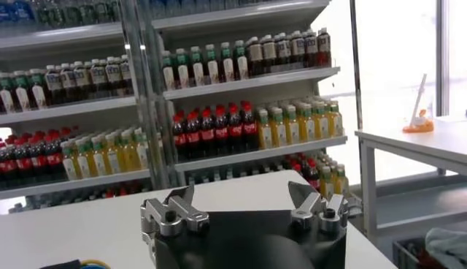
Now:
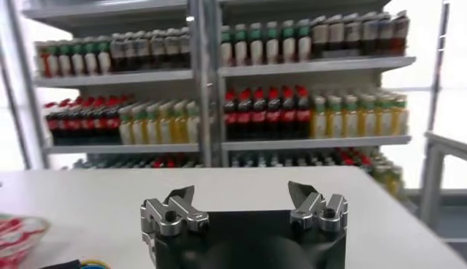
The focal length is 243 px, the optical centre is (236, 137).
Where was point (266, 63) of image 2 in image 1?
[209, 83]
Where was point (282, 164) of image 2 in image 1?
[238, 177]
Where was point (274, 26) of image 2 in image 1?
[212, 48]
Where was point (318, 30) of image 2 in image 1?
[253, 49]
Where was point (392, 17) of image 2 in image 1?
[316, 34]
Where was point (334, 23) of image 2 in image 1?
[266, 42]
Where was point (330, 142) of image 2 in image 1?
[279, 151]
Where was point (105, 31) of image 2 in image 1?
[36, 64]
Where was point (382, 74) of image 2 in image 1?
[318, 83]
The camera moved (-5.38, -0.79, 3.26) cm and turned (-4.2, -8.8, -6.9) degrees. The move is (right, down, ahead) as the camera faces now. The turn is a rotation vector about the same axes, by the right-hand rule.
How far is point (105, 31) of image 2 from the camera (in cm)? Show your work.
Match in image 1: (36, 64)
Lens distortion: small
Without the rotation = (36, 64) rotated by (4.2, 8.8, 6.9) degrees = (98, 33)
Parallax in x = 98 - 105 = -7 px, too small to triangulate
Depth by eye ≈ 151.4 cm
